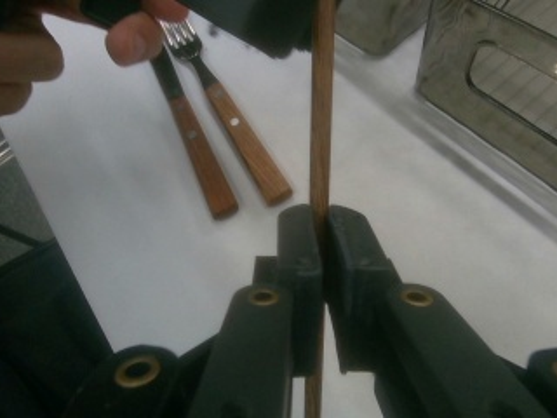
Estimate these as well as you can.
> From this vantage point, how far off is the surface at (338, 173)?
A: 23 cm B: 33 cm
A
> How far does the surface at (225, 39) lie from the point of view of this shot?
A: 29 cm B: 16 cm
A
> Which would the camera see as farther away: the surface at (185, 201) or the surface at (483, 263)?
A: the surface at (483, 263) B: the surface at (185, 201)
B
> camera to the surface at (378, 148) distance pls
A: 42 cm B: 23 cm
B
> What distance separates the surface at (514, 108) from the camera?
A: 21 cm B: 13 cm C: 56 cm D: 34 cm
A
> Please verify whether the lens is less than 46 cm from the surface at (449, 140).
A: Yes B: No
A
